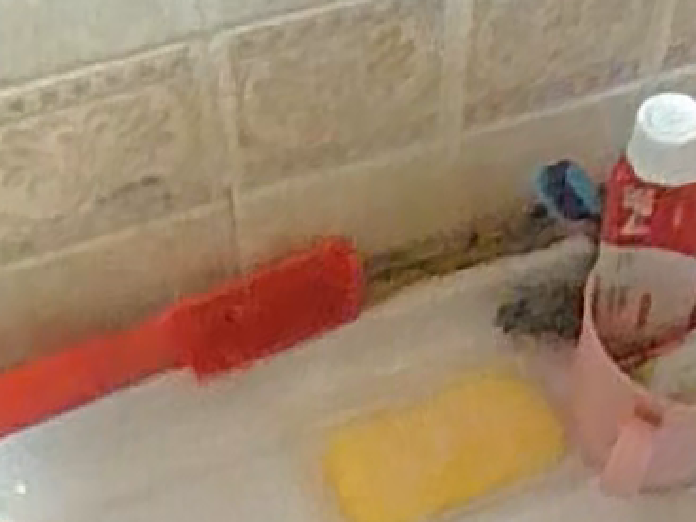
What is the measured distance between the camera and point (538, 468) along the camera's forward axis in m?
0.617

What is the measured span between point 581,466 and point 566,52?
194 mm

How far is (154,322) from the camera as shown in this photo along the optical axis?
61.9 cm

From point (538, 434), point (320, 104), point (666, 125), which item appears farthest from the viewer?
point (538, 434)

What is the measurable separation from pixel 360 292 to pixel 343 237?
0.039m

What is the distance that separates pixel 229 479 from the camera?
2.040ft

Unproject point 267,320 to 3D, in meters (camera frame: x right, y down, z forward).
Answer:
(-0.037, 0.028, 0.644)

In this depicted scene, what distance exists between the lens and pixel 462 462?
617 mm

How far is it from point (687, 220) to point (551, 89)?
10.8 cm

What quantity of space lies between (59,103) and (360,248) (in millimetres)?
179

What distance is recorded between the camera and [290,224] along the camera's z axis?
1.989 feet

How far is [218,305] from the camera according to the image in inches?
24.79

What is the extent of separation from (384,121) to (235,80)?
81 millimetres

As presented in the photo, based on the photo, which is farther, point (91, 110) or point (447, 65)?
point (447, 65)

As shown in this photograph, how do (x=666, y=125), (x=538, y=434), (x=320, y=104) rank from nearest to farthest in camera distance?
(x=666, y=125) < (x=320, y=104) < (x=538, y=434)

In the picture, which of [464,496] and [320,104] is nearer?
[320,104]

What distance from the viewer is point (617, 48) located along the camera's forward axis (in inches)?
23.13

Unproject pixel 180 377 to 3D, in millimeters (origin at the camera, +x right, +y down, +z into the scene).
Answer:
(-75, 53, 624)

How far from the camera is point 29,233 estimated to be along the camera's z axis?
1.816 ft

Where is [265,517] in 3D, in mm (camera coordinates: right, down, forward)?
(-37, 116, 620)

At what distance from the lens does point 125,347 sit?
0.624 m

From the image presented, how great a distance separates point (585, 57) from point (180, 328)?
219 mm

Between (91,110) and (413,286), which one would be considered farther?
(413,286)
